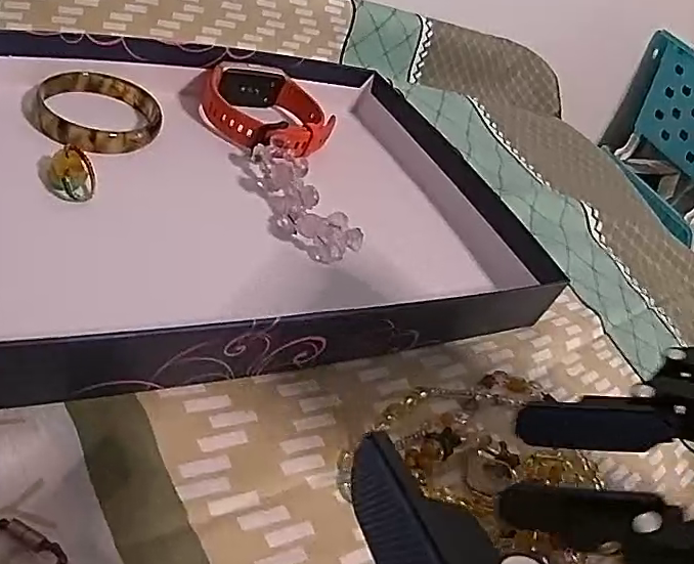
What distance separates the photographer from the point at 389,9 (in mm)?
499

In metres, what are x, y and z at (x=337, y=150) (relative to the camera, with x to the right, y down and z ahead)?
(-0.004, -0.073, 0.347)

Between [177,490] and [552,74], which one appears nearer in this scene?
[177,490]

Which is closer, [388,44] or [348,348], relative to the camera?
[348,348]

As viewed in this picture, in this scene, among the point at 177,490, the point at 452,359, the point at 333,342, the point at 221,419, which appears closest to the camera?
the point at 177,490

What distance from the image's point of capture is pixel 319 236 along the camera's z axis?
0.905ft

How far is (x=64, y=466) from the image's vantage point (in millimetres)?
151

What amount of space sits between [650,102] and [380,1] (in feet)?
1.944

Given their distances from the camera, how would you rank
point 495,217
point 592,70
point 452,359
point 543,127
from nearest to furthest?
point 452,359 → point 495,217 → point 543,127 → point 592,70

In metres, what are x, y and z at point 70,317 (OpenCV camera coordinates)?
(-0.087, 0.012, 0.185)

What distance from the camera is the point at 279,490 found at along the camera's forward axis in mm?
180

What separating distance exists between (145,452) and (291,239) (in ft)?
0.411

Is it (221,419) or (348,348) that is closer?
(221,419)

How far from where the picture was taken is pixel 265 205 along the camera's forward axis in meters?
0.277

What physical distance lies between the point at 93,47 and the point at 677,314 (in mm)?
419

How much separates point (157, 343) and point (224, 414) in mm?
38

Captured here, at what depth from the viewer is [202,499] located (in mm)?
165

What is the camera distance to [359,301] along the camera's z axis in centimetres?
25.9

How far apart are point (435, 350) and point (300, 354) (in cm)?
7.6

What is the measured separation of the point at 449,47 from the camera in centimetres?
56.0

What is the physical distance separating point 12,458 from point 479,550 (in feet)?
0.403

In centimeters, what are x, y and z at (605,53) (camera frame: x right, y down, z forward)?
(37.6, -30.4, 78.3)

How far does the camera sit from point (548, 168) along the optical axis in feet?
1.608
